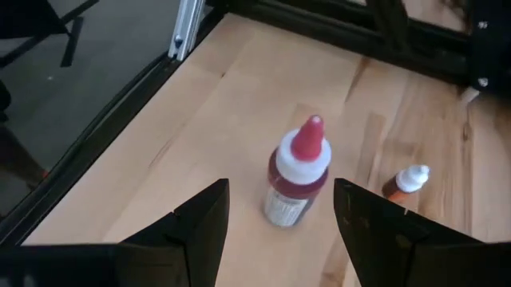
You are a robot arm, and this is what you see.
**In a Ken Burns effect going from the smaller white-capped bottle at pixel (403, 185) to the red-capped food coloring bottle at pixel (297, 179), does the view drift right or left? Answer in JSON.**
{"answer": "left"}

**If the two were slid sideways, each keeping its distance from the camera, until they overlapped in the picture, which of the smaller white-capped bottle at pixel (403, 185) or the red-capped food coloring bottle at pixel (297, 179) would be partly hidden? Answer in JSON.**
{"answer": "the smaller white-capped bottle"}

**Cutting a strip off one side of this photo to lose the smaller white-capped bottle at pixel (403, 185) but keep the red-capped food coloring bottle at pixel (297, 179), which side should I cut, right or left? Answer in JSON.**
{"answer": "right"}

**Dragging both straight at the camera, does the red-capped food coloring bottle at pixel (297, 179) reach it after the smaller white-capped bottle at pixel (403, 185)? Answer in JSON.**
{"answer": "no"}

